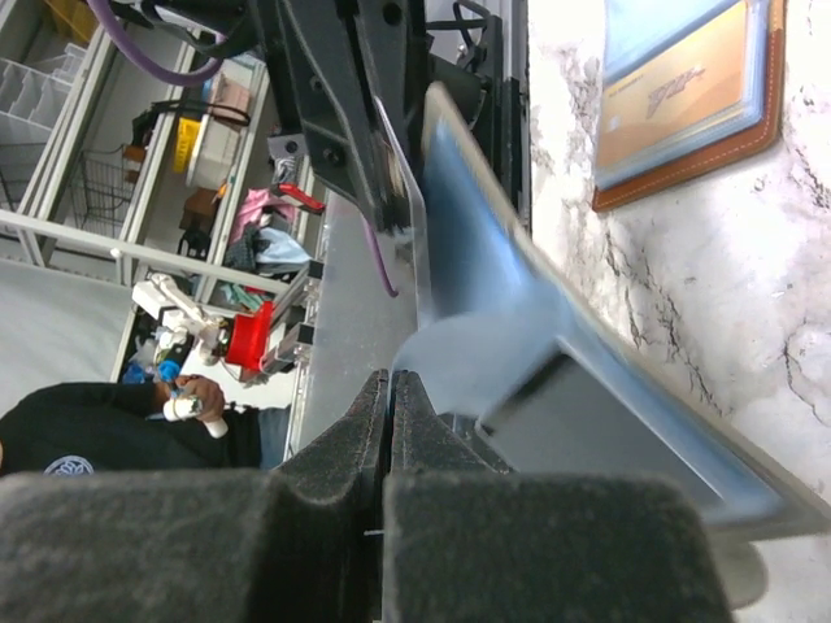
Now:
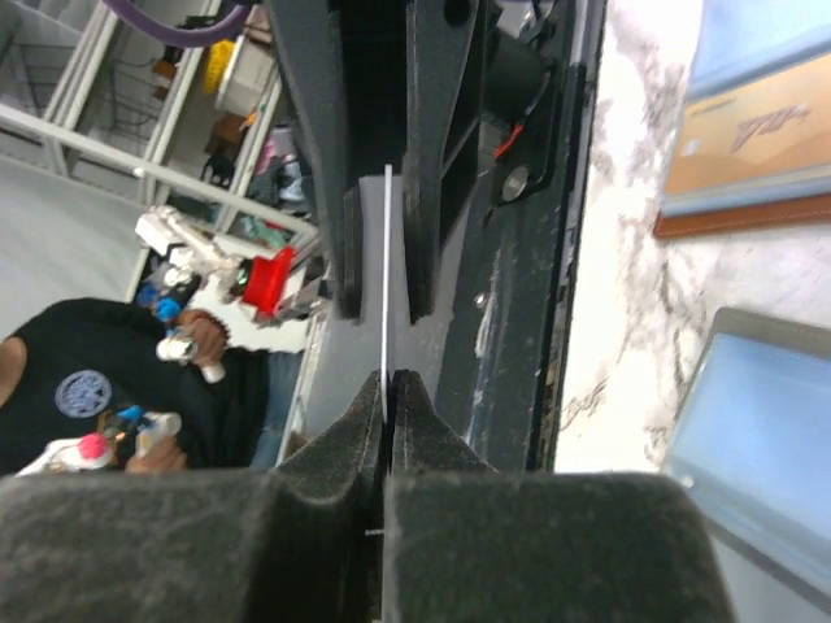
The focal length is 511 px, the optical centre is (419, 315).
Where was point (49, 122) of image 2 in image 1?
[24, 215]
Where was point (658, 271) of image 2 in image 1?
[603, 240]
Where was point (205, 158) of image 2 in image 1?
[180, 234]
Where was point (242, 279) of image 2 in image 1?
[224, 339]
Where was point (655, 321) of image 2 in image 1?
[606, 286]
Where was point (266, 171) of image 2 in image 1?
[242, 238]
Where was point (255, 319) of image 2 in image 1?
[241, 379]
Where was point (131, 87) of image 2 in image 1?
[103, 173]
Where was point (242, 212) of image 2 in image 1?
[221, 280]
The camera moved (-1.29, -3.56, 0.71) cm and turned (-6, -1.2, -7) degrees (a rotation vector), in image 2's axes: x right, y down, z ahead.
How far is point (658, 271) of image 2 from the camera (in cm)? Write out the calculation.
In image 1: (603, 240)
Lens distortion: small
With the camera's turn undone = (603, 240) rotated by (6, 1.2, 7) degrees = (630, 208)
Shift in y = 208 - 271 = -63 px
Pixels from centre = 208 - 315 = -107 px
Depth = (focal length * move down - pixels from centre * move ahead) / shift = (511 * (-3.56) - (-107) * 0.71) / (-63) = (-1819.16 - (-75.97)) / (-63) = -1743.19 / (-63) = 27.7 cm
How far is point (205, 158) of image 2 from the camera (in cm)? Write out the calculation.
In image 1: (180, 234)
Lens distortion: small
With the camera's turn undone = (180, 234) rotated by (6, 1.2, 7) degrees = (202, 151)
Shift in y = 151 - 158 = -7 px, too small to triangulate
Depth by eye: about 225.3 cm
